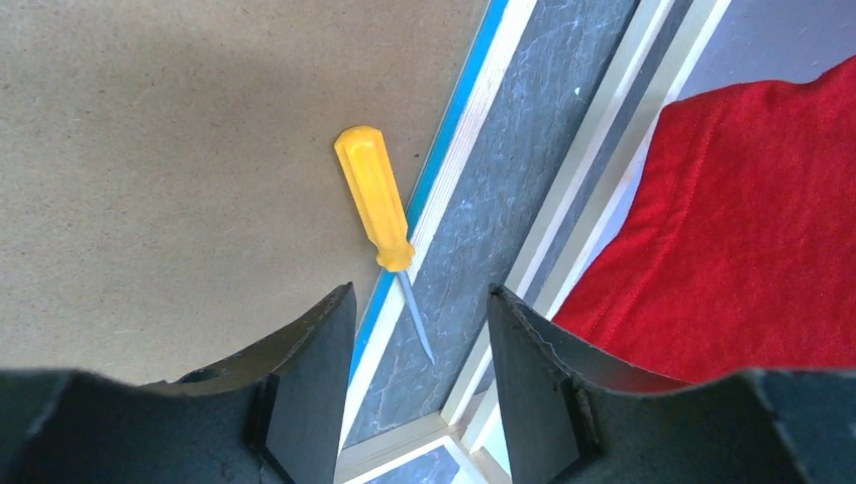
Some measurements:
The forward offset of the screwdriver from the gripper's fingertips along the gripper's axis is 0.041 m.
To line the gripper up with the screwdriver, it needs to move 0.021 m to the left.
